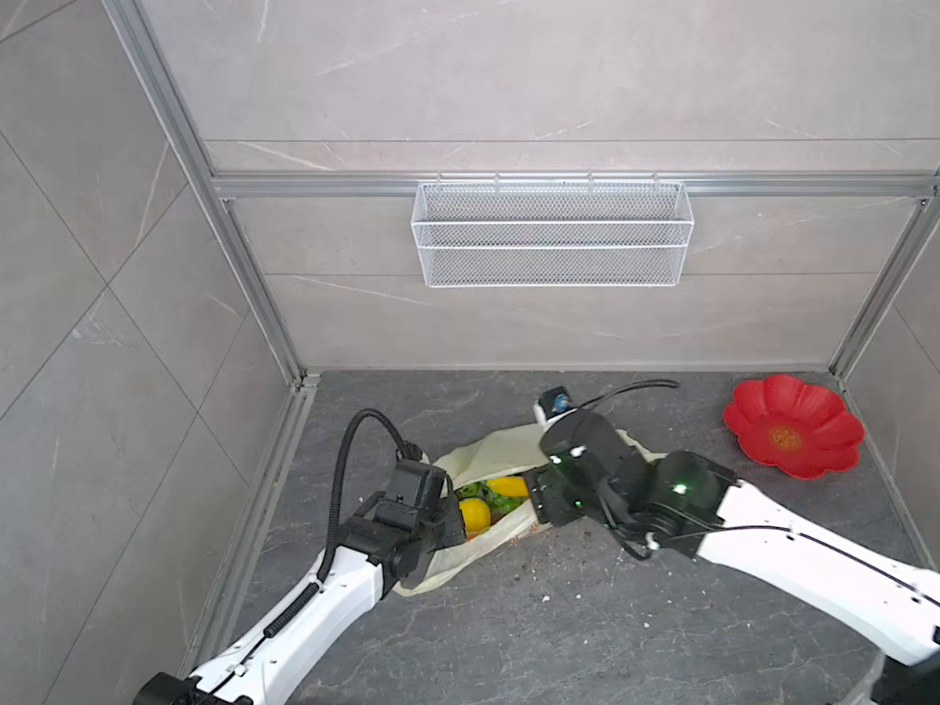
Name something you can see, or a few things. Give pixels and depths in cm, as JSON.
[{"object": "red flower-shaped plate", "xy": [788, 422], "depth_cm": 114.5}, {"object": "aluminium frame rail", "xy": [141, 37], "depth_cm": 76.6}, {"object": "white wire mesh basket", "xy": [460, 242], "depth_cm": 95.5}]
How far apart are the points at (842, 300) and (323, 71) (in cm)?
99.8
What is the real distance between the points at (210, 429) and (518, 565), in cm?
57.0
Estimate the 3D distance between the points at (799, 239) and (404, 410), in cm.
82.0
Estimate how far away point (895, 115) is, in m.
0.88
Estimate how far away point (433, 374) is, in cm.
121.9
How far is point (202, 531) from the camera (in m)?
0.94
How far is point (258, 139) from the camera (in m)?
0.90
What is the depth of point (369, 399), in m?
1.19
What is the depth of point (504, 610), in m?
0.90
